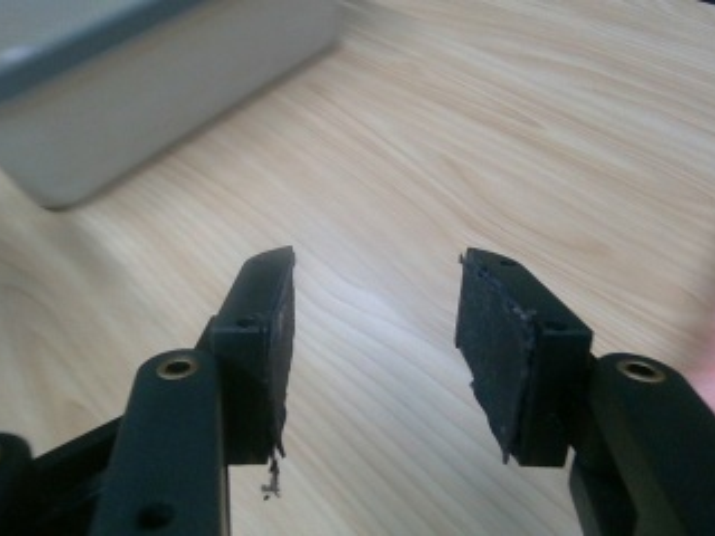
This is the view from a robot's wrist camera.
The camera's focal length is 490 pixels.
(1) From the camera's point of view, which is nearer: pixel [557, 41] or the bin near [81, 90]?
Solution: bin near [81, 90]
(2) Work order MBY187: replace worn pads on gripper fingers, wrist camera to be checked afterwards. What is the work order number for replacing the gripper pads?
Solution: MBY187
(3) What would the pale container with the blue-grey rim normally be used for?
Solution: It is normally used for holding or storing things.
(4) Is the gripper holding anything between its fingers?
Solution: No, nothing
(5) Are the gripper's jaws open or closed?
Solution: Open
